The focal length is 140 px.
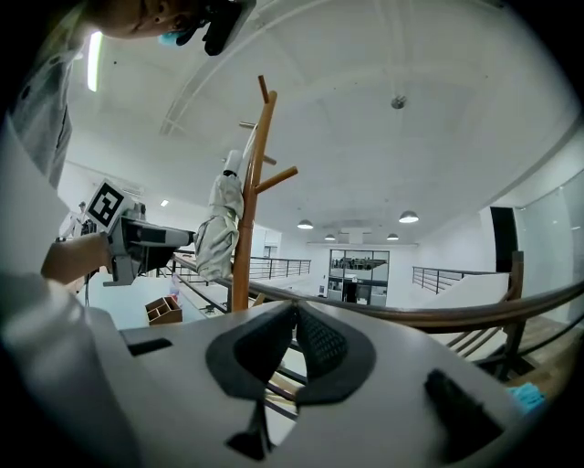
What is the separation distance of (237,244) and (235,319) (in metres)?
0.210

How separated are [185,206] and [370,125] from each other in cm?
583.0

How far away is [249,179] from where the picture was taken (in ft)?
0.929

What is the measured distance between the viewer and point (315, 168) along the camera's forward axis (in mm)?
3530

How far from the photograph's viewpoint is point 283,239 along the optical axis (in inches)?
253.34

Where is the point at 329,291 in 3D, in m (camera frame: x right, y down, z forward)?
(1.936, 3.158, 7.016)

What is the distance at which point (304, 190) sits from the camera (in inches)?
176.69

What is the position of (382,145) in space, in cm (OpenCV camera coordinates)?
(195.0, -191.2, 242.9)

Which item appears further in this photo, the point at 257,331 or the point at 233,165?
the point at 233,165

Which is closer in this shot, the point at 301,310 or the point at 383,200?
the point at 301,310

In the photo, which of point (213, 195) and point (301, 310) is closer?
point (301, 310)

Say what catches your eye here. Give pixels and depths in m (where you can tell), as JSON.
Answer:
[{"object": "umbrella", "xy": [217, 233], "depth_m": 0.217}, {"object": "small wooden box", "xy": [164, 312]}]

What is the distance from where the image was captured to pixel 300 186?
4.314m

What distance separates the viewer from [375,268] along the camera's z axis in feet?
20.759

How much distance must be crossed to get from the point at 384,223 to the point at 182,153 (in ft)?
25.052

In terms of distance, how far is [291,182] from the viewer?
13.603 feet

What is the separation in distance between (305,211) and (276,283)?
130.16 inches

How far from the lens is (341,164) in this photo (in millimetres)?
3240
